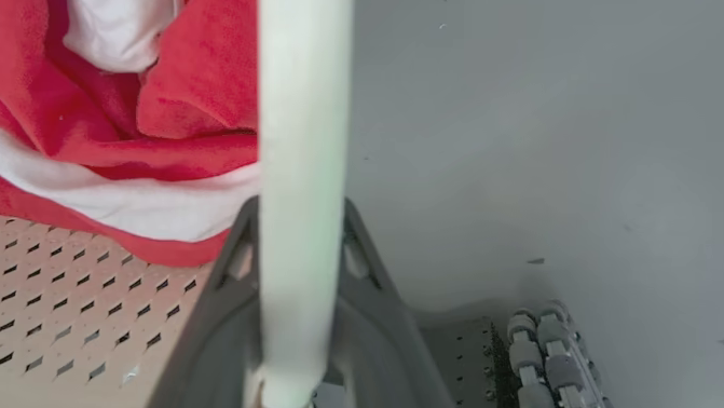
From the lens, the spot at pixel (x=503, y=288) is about four hundred sixty-eight millimetres away.
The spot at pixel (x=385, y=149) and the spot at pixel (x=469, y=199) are seventy-eight millimetres apart.
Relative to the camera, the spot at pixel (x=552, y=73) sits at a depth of four hundred millimetres.
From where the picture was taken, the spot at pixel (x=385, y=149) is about four hundred forty-three millimetres away.
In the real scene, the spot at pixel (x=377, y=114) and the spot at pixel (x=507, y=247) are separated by one hundred fifty-one millimetres, point to point.
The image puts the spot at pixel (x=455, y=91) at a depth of four hundred seventeen millimetres.
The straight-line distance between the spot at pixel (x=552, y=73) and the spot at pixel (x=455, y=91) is sixty-eight millimetres.
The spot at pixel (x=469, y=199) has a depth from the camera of four hundred forty-five millimetres.
